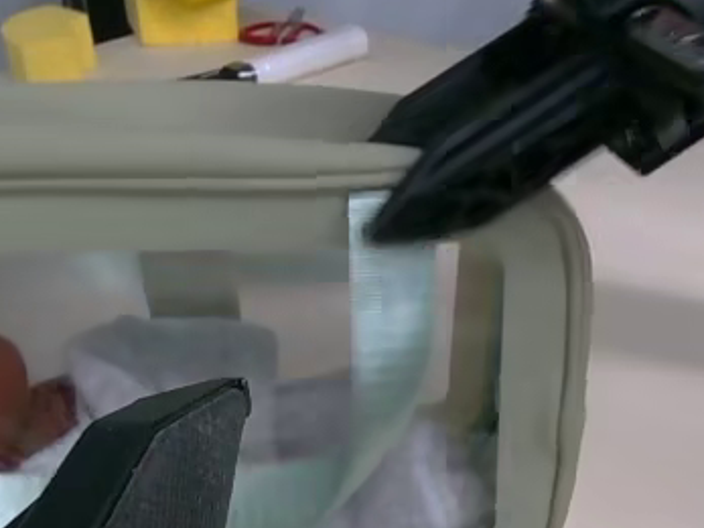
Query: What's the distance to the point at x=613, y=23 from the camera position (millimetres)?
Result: 189 millimetres.
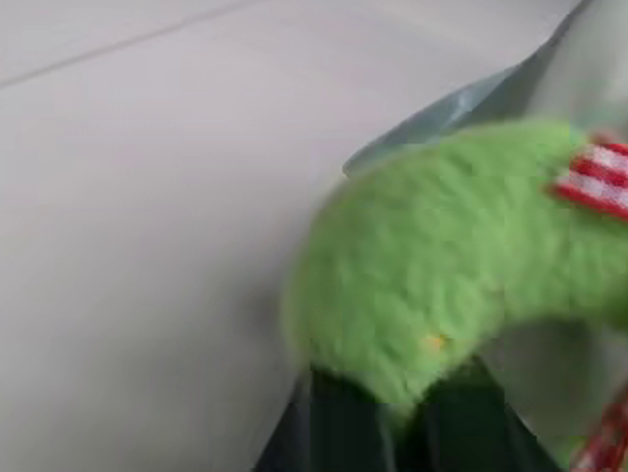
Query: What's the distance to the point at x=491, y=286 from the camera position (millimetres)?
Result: 80 millimetres.
